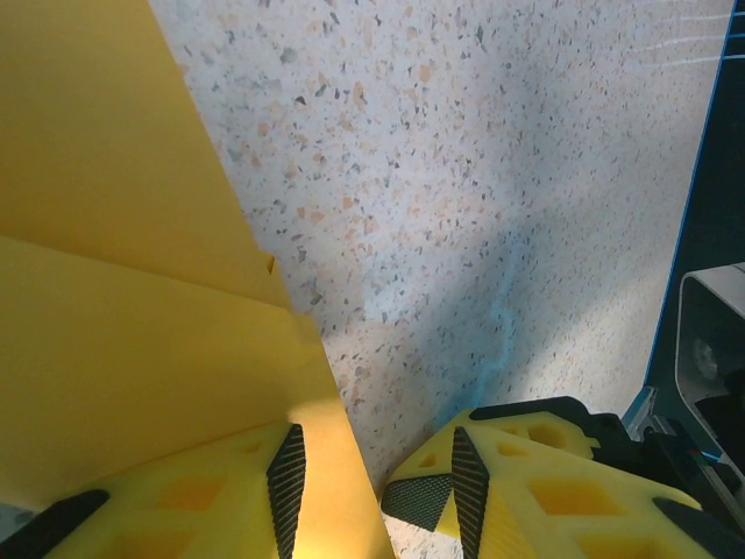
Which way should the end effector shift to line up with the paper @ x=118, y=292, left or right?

Left.

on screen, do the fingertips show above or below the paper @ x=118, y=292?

Below.

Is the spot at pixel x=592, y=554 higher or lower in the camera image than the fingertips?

Lower.

